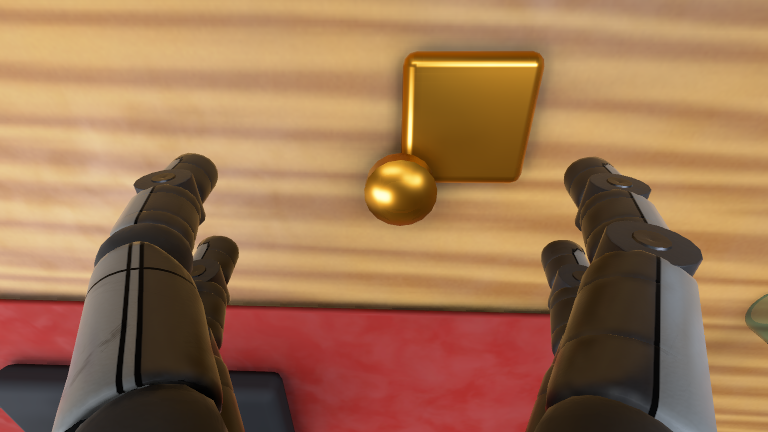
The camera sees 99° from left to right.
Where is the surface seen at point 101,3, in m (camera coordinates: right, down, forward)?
(-0.179, -0.135, 0.210)

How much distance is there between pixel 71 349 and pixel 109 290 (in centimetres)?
44.5

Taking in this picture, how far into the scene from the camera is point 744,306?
319 millimetres

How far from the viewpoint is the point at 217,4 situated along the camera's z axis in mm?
208

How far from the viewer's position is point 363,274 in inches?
12.36

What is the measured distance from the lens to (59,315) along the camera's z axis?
0.338 m

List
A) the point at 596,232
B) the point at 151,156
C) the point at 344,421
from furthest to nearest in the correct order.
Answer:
the point at 344,421 → the point at 151,156 → the point at 596,232

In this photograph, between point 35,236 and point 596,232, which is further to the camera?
point 35,236

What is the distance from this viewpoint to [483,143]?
0.752 ft

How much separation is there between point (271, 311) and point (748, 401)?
561 millimetres

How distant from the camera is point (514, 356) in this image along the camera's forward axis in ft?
1.140

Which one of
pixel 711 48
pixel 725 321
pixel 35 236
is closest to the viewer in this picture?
pixel 711 48

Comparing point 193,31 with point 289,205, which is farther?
point 289,205

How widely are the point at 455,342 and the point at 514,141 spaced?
0.213 m

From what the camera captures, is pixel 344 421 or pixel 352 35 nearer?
pixel 352 35

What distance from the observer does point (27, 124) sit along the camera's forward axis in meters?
0.251

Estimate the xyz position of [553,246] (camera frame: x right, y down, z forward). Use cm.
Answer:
(7.1, 1.3, 13.8)

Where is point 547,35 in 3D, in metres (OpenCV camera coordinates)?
(0.104, -0.115, 0.211)

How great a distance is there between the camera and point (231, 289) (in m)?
0.329

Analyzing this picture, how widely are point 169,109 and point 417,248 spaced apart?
222mm

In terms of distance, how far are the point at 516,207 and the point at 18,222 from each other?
1.432 ft

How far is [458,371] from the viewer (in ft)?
1.190

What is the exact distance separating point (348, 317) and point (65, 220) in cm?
26.7
